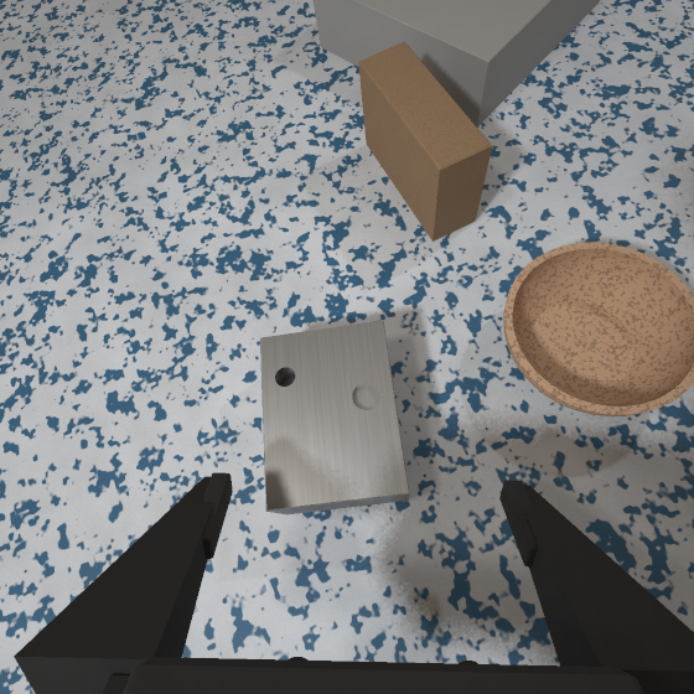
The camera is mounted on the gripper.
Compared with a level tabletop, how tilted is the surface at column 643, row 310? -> 53 degrees.
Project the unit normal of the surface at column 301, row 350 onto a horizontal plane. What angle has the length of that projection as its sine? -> 0 degrees.
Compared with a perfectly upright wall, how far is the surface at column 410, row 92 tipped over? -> 90 degrees.
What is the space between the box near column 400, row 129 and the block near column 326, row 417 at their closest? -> 6.9cm.
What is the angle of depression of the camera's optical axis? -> 67 degrees.
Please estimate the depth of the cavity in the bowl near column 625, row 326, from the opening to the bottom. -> 2.6cm.
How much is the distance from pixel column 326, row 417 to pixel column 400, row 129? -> 14.6cm.
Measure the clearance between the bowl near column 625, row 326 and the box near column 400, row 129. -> 4.8cm.
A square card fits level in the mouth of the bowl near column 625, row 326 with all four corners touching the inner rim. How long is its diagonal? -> 7.5cm.
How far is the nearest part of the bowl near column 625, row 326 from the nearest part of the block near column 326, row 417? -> 5.3cm.
